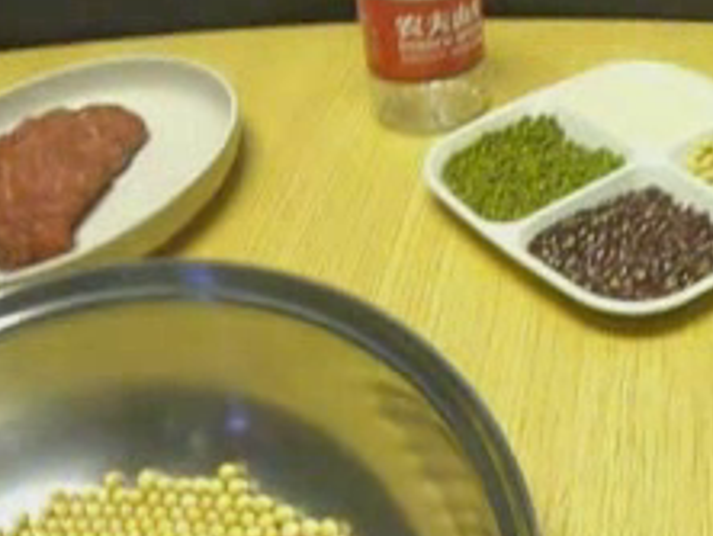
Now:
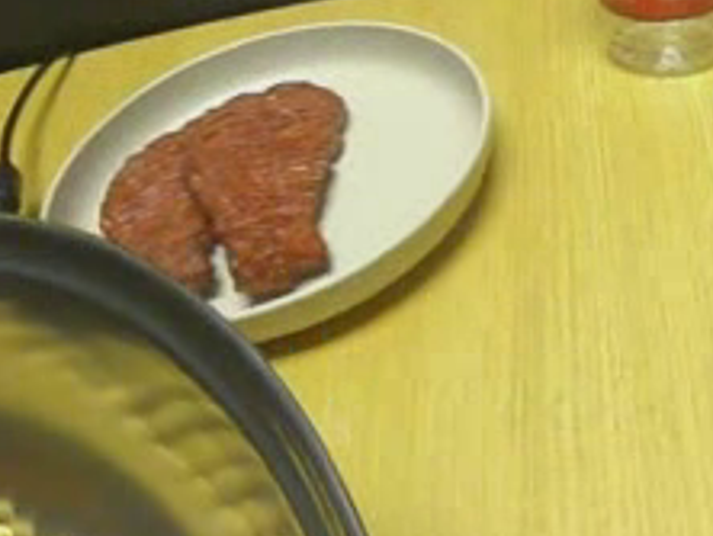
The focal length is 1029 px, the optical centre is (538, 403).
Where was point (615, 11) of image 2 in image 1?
[371, 69]
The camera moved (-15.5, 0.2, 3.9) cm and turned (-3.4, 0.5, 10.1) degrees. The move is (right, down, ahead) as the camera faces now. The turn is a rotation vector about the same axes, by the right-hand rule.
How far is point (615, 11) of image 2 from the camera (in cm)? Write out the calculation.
Same point in image 1: (371, 69)
Lens distortion: too large to triangulate
Depth by eye ≈ 43.6 cm
